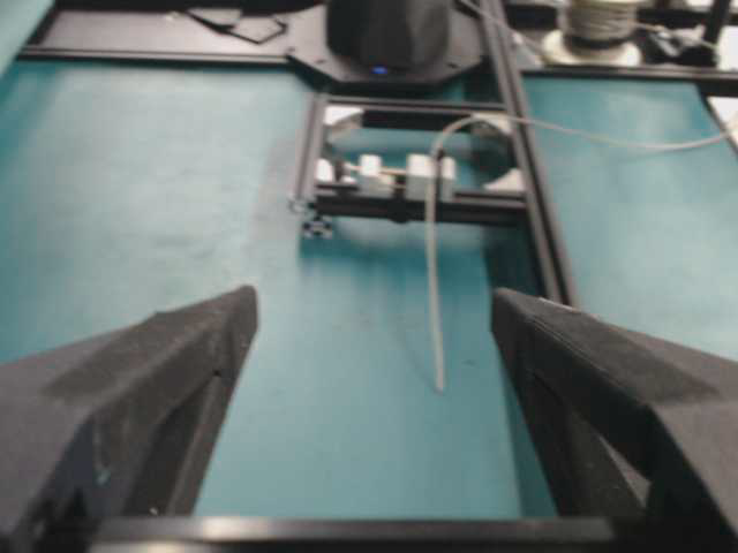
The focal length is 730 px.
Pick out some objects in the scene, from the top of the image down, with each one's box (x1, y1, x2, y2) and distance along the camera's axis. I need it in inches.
- wire spool: [543, 0, 642, 66]; 30.5 in
- black metal plate: [288, 6, 483, 89]; 29.1 in
- black metal plate: [22, 9, 288, 63]; 31.1 in
- black aluminum frame: [292, 18, 577, 305]; 18.4 in
- white cable clip: [406, 154, 457, 202]; 20.3 in

